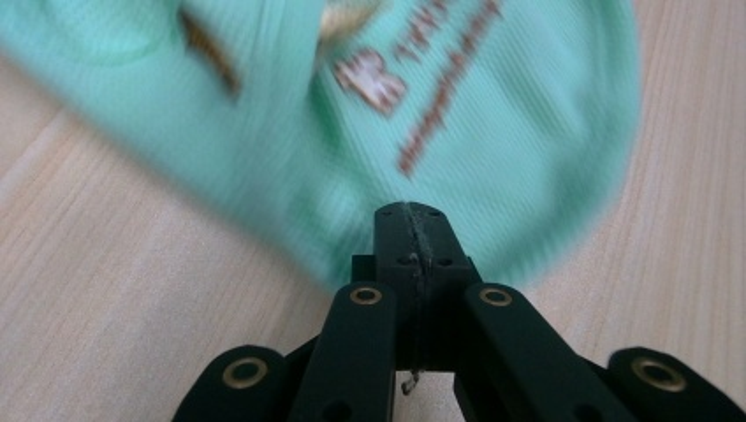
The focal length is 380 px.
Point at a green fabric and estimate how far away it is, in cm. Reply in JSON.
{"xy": [284, 152], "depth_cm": 9.7}
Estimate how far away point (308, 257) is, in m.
0.096
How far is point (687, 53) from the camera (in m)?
0.157
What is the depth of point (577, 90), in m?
0.138
